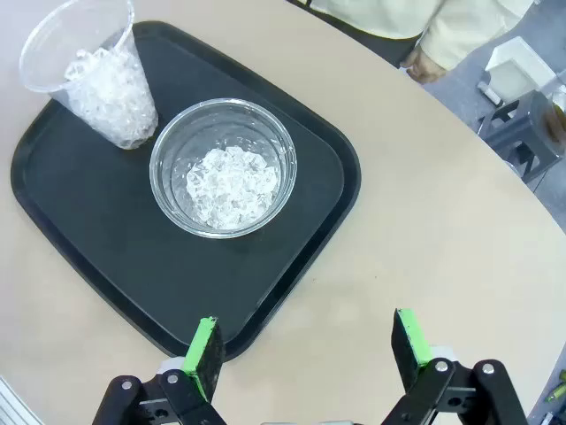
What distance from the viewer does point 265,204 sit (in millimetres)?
292

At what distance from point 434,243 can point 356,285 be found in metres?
0.09

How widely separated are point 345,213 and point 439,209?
98 millimetres

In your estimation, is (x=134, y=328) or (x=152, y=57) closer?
(x=134, y=328)

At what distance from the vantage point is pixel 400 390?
26.7 centimetres

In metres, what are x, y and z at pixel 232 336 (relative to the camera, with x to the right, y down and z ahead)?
(-0.041, 0.102, 0.276)

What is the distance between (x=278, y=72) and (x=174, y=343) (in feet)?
0.96

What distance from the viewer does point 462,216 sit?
29.2 centimetres

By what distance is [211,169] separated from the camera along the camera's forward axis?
299mm

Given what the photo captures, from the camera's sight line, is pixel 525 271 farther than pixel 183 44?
No

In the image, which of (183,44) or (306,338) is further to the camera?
(183,44)

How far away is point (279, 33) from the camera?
32.9 centimetres

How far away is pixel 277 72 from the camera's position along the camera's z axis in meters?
0.32

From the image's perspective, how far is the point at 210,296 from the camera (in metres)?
0.28

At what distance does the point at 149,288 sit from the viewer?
283 millimetres

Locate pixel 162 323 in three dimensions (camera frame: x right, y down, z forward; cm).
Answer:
(-10.6, 9.3, 27.5)

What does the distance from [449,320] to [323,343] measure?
0.419 ft

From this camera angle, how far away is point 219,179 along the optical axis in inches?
11.75

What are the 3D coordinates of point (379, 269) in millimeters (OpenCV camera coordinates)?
(95, 43, 287)

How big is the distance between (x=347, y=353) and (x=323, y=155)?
18.6 centimetres

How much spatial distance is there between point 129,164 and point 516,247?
42.2cm
